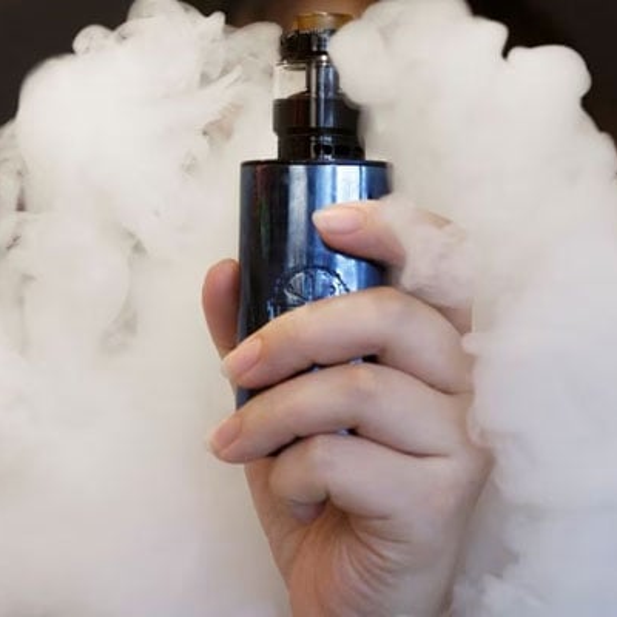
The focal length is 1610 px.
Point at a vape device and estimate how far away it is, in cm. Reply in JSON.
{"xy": [304, 185], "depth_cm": 47.6}
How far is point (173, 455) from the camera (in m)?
0.606
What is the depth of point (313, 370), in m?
0.494
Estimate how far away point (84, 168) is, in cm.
58.0
